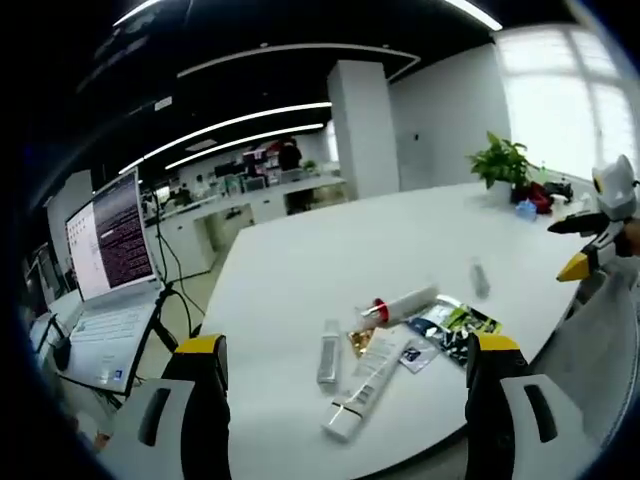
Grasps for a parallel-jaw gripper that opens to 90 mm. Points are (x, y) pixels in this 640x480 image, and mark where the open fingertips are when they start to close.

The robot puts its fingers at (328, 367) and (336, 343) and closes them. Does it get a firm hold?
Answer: No

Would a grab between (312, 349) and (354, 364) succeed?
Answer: Yes

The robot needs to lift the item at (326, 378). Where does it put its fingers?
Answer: [[317, 355], [348, 354]]

